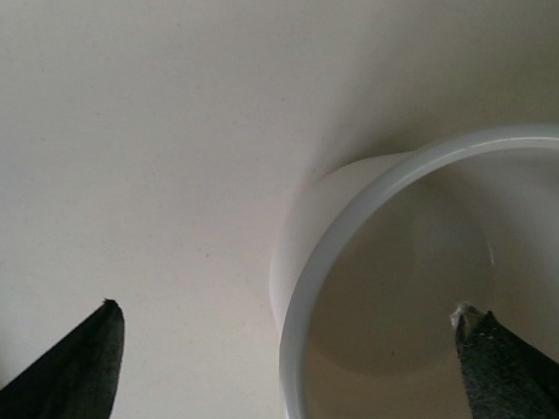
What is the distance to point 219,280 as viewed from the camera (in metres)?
0.177

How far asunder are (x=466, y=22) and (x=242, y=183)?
0.323 ft

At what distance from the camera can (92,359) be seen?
0.263ft

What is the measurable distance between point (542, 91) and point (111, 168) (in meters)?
0.158

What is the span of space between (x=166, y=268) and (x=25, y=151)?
0.217ft

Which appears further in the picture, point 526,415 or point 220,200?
point 220,200

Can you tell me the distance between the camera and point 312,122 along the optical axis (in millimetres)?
177

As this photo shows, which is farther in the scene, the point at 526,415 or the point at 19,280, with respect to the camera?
the point at 19,280

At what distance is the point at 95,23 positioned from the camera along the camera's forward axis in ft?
0.556

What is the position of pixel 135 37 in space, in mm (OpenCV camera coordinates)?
(-51, -61, 171)

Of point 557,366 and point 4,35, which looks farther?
point 4,35

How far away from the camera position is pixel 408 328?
18.0cm

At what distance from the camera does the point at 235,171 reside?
0.176 m

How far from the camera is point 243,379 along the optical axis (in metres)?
0.179

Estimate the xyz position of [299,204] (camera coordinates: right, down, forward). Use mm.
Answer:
(7, -2, 178)

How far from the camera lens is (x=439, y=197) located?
0.591ft

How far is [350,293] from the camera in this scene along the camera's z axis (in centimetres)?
17.9

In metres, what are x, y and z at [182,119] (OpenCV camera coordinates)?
(-0.035, -0.032, 0.174)

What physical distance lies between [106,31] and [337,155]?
93mm

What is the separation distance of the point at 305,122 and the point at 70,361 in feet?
0.403

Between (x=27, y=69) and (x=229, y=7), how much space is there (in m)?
0.075
